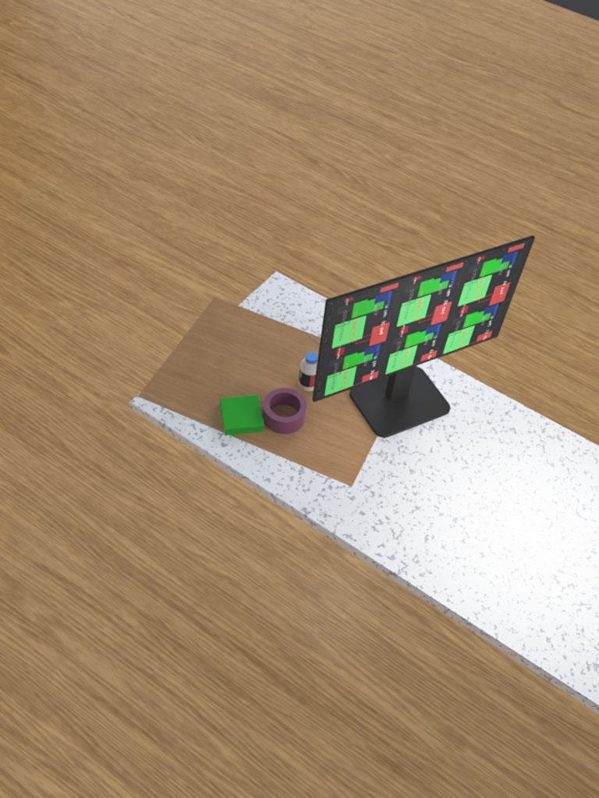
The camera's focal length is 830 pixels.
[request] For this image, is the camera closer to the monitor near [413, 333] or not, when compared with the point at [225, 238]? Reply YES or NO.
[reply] YES.
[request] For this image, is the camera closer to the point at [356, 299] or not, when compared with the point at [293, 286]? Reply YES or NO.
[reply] YES.
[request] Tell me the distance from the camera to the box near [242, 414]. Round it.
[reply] Roughly 2.0 m.
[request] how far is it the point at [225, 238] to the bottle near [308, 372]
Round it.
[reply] Roughly 2.0 m.
